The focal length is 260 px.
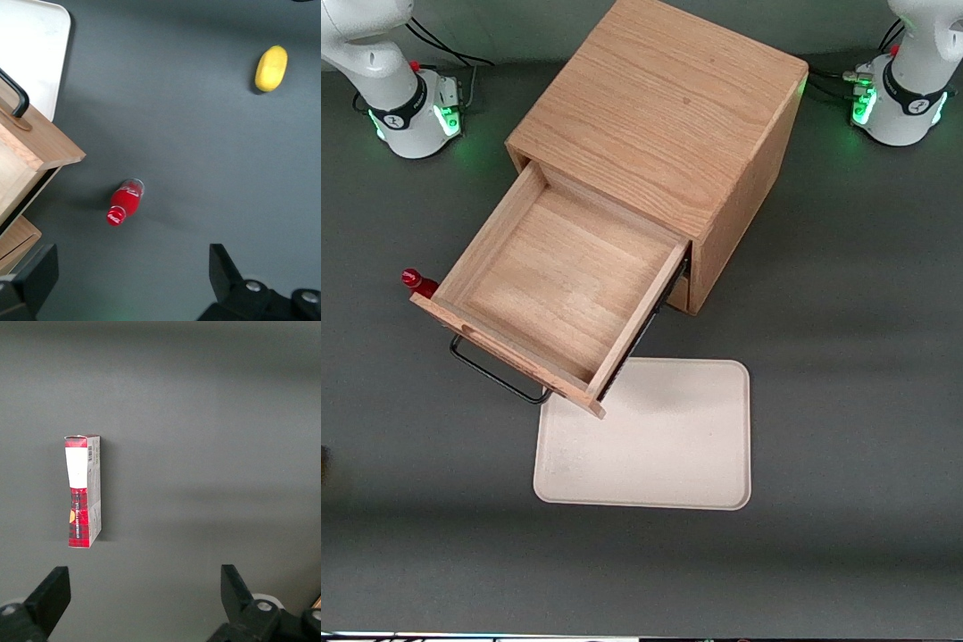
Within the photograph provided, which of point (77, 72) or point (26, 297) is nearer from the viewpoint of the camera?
point (26, 297)

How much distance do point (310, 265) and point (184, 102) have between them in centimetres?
47.8

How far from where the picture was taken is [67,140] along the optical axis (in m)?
0.396

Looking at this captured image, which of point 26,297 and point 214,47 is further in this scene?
point 214,47

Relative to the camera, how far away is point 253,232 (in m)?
0.605

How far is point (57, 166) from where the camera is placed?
1.055 ft

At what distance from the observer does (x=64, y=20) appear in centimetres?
54.6

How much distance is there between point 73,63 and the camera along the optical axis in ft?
1.839

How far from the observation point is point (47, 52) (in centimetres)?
55.7

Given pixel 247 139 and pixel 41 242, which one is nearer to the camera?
pixel 247 139

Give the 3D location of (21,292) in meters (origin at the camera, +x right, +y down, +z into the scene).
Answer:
(-0.058, 0.055, 0.104)

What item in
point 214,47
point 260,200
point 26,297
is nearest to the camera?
point 26,297

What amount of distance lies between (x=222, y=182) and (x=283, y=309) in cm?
50.3

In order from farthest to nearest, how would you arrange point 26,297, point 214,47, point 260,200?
point 260,200 → point 214,47 → point 26,297

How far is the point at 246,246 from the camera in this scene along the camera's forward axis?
2.005ft

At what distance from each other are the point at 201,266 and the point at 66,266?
335 millimetres

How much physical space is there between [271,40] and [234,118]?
17.6 cm

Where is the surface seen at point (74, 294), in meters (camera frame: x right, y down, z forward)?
(-0.220, 0.344, 0.645)

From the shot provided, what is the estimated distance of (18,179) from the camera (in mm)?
301

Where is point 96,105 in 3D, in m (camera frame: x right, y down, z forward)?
(-0.144, -0.123, 0.573)

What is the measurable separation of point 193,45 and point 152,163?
0.269 meters

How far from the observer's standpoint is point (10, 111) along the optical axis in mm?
307

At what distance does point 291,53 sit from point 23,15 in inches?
22.92
